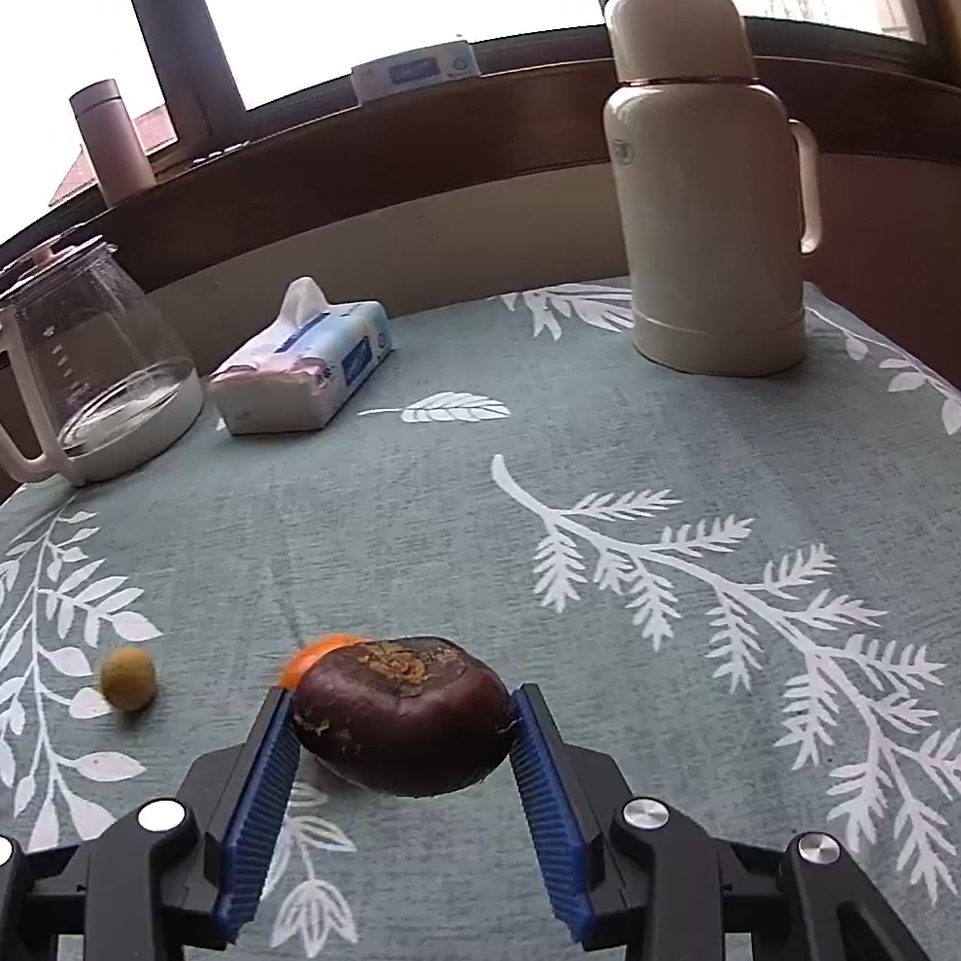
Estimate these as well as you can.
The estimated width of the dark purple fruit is 4.3 centimetres.
